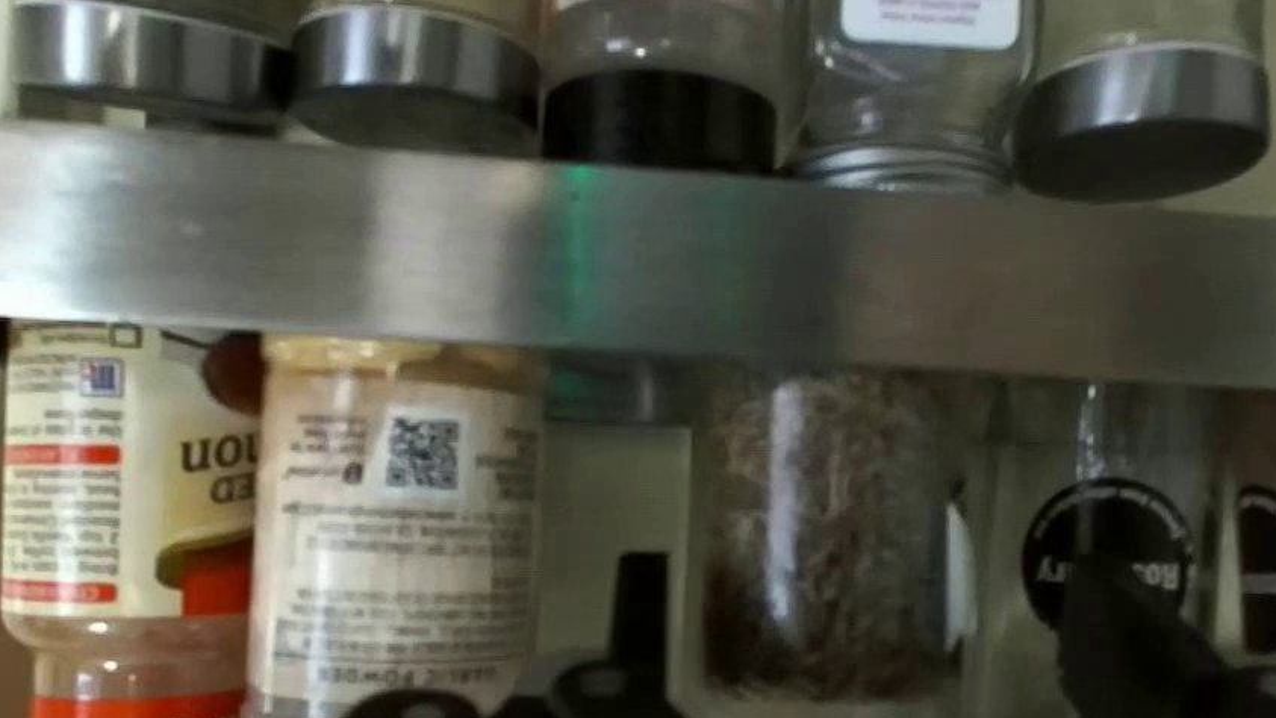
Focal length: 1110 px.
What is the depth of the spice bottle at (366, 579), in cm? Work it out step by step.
Actual size ≈ 4.1 cm
Edges: (254, 573), (535, 589)
Apparent size = √((535 - 254)² + (589 - 573)²) = 281 px
Depth = focal length · actual size / apparent size = 1110 · 4.1 / 281 = 16.2 cm
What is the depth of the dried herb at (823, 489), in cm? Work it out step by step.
Actual size ≈ 4.6 cm
Edges: (821, 372), (829, 699)
Apparent size = √((829 - 821)² + (699 - 372)²) = 327 px
Depth = focal length · actual size / apparent size = 1110 · 4.6 / 327 = 15.6 cm
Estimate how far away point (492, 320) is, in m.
0.14
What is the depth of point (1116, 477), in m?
0.20
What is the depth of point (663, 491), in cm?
23.2
